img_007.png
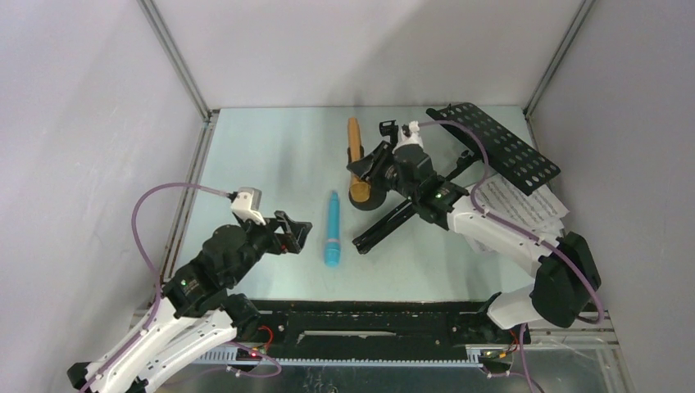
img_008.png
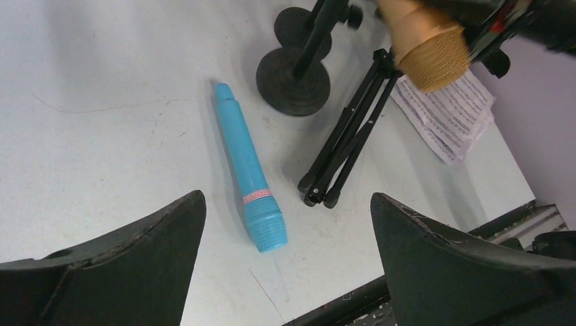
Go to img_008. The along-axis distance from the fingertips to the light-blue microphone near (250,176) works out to 134 millimetres.
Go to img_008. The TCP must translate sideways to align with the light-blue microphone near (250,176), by 46 millimetres left.
